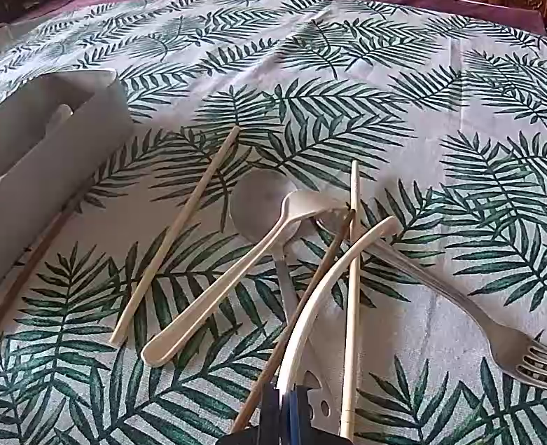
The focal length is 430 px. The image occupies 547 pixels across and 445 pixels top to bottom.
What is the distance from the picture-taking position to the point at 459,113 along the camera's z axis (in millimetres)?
336

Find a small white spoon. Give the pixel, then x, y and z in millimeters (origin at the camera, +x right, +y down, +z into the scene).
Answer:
(230, 284), at (-22, 31, 217)

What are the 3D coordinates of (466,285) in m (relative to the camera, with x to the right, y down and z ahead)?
(0.103, 0.031, 0.213)

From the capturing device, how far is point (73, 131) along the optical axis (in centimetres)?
28.0

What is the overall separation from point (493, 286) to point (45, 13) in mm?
1696

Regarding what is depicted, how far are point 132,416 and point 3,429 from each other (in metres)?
0.08

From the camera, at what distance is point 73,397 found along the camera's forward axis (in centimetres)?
18.3

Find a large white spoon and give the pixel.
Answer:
(321, 284)

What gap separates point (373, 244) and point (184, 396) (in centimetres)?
12.6

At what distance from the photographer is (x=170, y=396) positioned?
0.18 meters

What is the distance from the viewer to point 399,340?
7.62 inches

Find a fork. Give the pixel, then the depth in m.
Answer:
(531, 354), 0.179 m

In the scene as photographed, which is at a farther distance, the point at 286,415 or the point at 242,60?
the point at 242,60

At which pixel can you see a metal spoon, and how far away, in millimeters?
[251,203], 269 millimeters

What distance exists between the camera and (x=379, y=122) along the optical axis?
1.072ft

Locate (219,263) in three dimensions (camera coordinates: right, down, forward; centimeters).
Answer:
(-3.0, 2.2, 23.6)

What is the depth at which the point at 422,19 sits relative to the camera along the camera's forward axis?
0.52m

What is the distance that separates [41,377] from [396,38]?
48.0 cm

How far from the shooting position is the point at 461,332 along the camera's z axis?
0.633ft

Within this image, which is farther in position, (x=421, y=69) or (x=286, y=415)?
(x=421, y=69)
